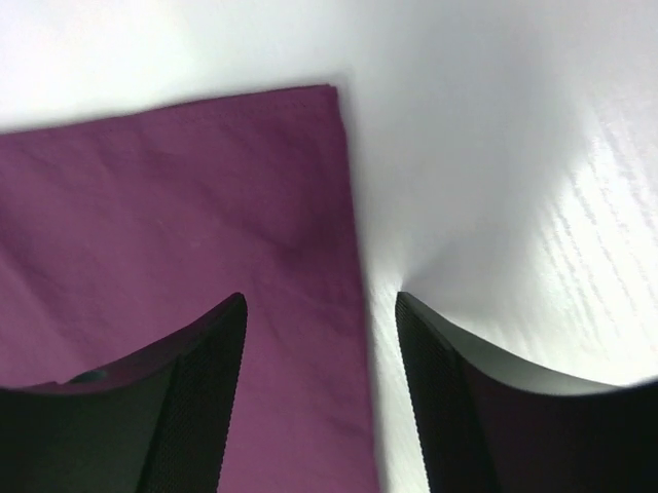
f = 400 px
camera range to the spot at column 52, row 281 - 8.7 in.
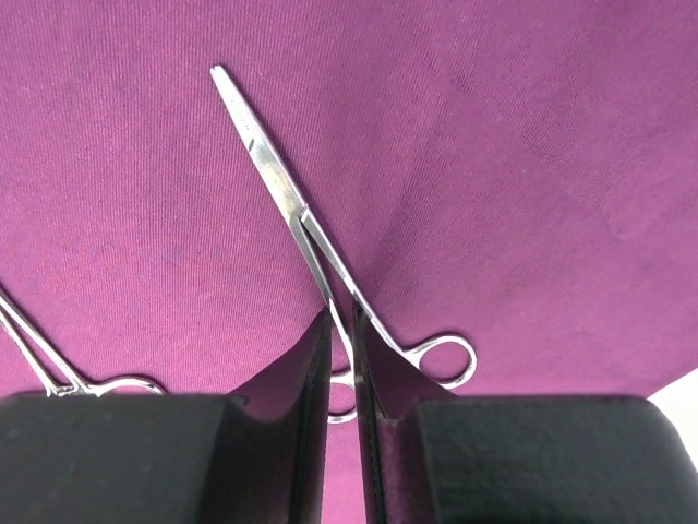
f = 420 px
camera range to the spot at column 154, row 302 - 5.4 in.
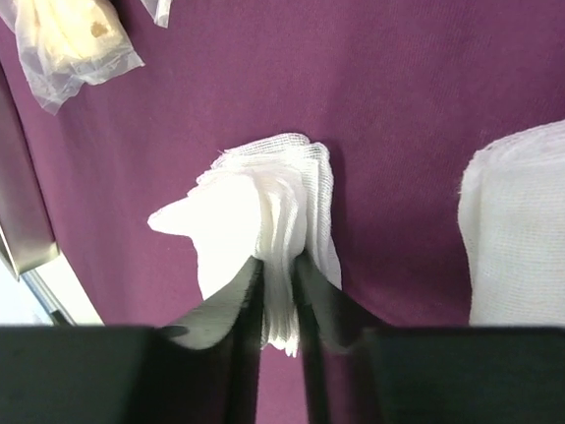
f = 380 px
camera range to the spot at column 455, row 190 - 3.9 in.
